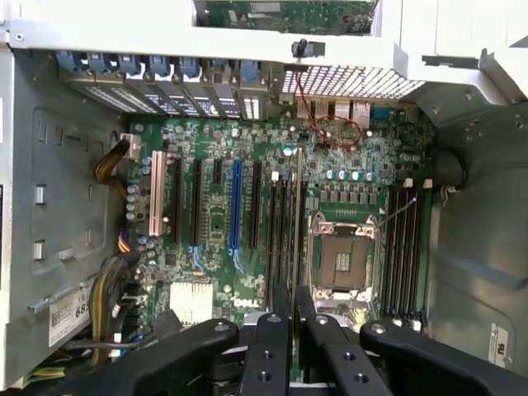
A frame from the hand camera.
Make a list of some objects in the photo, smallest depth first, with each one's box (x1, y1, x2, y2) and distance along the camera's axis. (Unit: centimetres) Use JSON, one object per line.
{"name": "silver metal computer case", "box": [0, 0, 528, 389], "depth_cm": 23.9}
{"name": "black yellow cable bundle", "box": [89, 252, 139, 365], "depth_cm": 25.9}
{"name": "black yellow cable bundle", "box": [94, 139, 130, 198], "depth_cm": 26.9}
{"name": "green computer motherboard", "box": [205, 0, 378, 35], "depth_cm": 29.3}
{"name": "black yellow cable bundle", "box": [118, 232, 133, 253], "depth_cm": 30.2}
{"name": "red wire", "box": [295, 73, 363, 150], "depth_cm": 33.4}
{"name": "green computer motherboard", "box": [127, 106, 436, 334], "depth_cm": 33.8}

